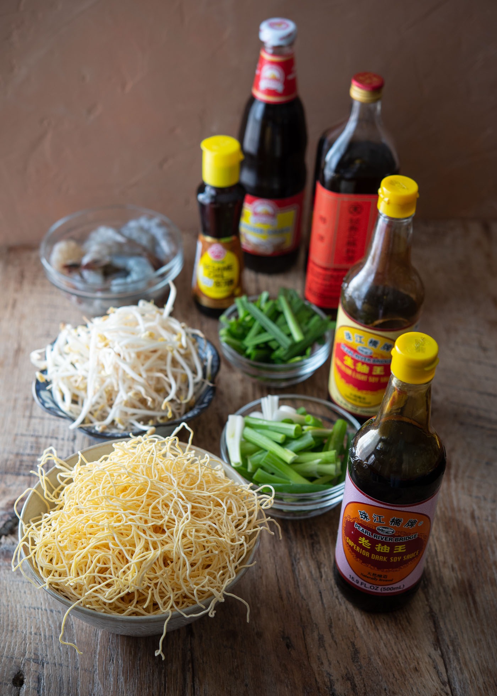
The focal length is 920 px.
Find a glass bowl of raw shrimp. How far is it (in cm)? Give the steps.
Position in the image: (112, 257)
Edges: (41, 261), (181, 251)
Size in the image = sqrt((181 - 41)**2 + (261 - 251)**2) = 140 px
Actual size ~ 15.5 cm
Distance from the camera = focal length * actual size / size in the image = 920 * 15.5 / 140 = 101.9 cm
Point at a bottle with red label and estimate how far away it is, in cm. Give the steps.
Position in the image: (392, 486)
Edges: (370, 609), (420, 333)
Size in the image = sqrt((420 - 370)**2 + (609 - 333)**2) = 280 px
Actual size ~ 19.6 cm
Distance from the camera = focal length * actual size / size in the image = 920 * 19.6 / 280 = 64.4 cm
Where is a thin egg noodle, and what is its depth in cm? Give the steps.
Position in the image: (142, 531)
Edges: (18, 543), (271, 521)
Size in the image = sqrt((271 - 18)**2 + (543 - 521)**2) = 254 px
Actual size ~ 18.2 cm
Distance from the camera = focal length * actual size / size in the image = 920 * 18.2 / 254 = 65.9 cm
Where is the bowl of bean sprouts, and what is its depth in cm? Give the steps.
Position in the image: (126, 372)
Edges: (33, 382), (218, 363)
Size in the image = sqrt((218 - 33)**2 + (382 - 363)**2) = 186 px
Actual size ~ 17.0 cm
Distance from the camera = focal length * actual size / size in the image = 920 * 17.0 / 186 = 84.1 cm
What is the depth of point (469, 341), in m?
0.97
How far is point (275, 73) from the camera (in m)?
0.94
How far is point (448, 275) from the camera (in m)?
1.07
